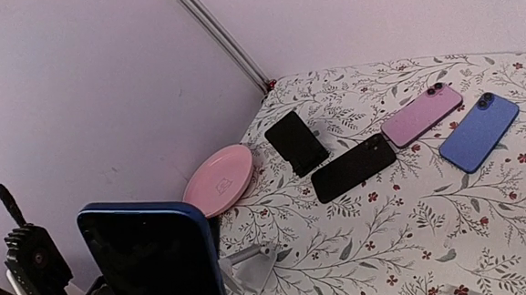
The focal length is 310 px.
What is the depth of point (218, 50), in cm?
78.6
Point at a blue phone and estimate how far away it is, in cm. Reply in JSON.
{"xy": [479, 133], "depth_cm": 35.7}
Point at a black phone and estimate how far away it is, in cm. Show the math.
Pixel: (290, 136)
Edge pixels: (282, 156), (311, 132)
Size in pixels = √((311 - 282)² + (156 - 132)²) = 38 px
Real size ≈ 6.6 cm
Depth = focal length × real size / size in pixels = 310 × 6.6 / 38 = 53.8 cm
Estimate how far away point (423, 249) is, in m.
0.343
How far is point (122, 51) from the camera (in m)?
0.630
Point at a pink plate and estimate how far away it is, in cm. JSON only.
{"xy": [221, 179], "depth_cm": 71.3}
